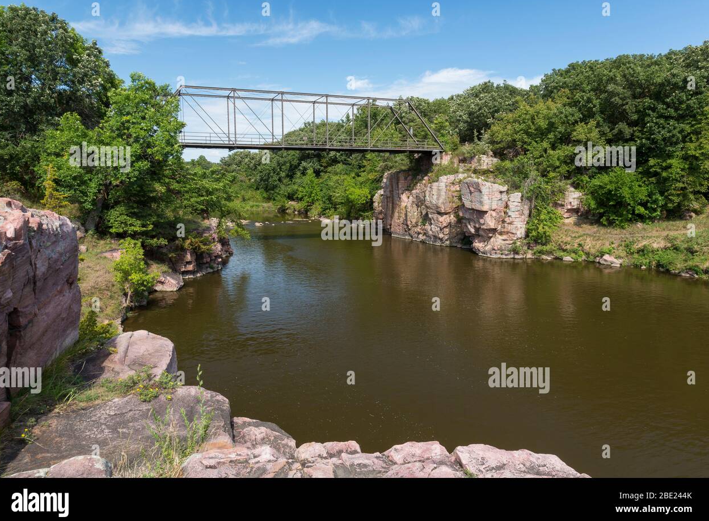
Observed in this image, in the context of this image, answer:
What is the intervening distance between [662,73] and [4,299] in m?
45.3

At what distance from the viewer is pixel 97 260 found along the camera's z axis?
23.4 metres

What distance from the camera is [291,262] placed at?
1459 inches

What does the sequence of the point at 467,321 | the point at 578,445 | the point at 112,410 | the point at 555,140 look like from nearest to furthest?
the point at 112,410 < the point at 578,445 < the point at 467,321 < the point at 555,140

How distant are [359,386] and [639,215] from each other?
1316 inches

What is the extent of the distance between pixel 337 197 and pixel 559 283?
42129mm

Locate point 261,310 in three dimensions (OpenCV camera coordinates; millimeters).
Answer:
(-5305, 2830, 24205)

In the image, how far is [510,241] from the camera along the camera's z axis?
39180mm

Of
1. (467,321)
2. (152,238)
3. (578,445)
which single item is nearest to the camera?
(578,445)

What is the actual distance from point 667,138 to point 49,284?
42.3m

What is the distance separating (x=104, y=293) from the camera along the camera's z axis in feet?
70.9

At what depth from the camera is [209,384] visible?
51.6 ft

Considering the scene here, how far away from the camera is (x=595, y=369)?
16.9 m

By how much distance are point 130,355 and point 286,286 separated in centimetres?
1749

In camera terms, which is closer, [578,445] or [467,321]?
[578,445]

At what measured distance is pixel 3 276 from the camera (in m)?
7.55

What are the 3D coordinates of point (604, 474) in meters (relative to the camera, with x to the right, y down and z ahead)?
(6.55, 5.59, 11.24)

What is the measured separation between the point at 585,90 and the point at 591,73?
2454mm

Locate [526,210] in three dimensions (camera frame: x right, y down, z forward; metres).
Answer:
(15.70, -4.58, 39.11)

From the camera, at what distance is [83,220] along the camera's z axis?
88.2 feet

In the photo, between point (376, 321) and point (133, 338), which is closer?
point (133, 338)

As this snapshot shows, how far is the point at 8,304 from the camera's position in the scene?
793 centimetres

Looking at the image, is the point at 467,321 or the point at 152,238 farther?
the point at 152,238
